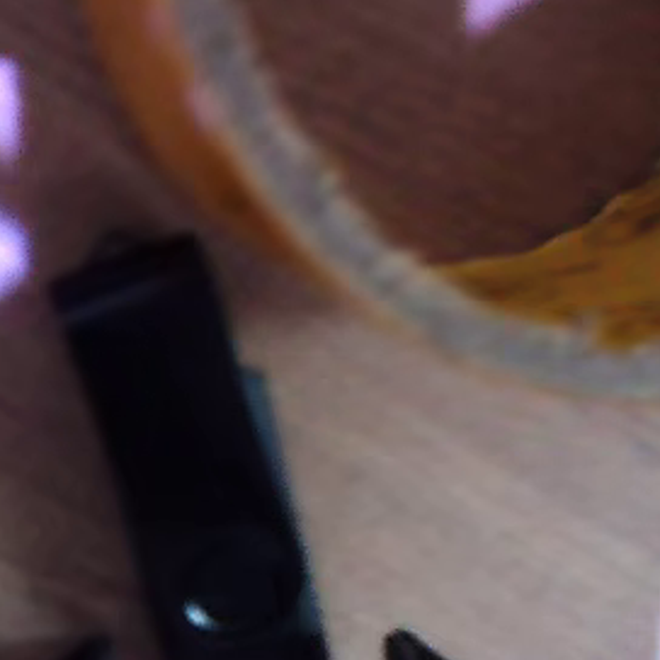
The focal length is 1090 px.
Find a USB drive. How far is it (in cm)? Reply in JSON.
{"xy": [200, 518], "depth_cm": 12.2}
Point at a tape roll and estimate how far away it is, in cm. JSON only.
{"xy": [559, 154], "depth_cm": 13.1}
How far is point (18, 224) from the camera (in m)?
0.12
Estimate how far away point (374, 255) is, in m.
0.08
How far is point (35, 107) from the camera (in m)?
0.12
